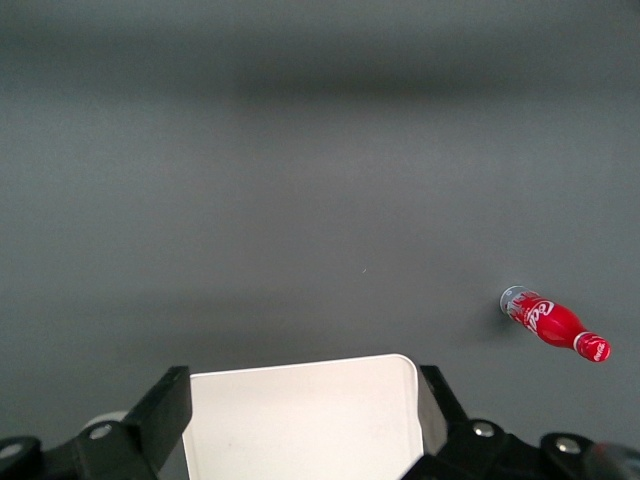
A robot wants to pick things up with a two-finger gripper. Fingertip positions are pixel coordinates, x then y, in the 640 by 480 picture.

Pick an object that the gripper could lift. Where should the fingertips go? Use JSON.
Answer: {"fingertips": [[562, 352], [597, 323]]}

